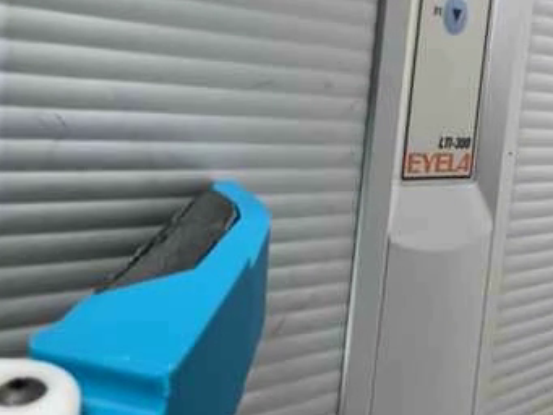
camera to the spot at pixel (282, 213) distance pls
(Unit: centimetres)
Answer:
17.8 centimetres
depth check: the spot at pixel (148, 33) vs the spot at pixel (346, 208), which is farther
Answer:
the spot at pixel (346, 208)
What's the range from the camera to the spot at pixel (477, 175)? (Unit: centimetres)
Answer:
23.1 centimetres
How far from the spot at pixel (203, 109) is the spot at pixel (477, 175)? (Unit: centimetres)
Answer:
11.0 centimetres
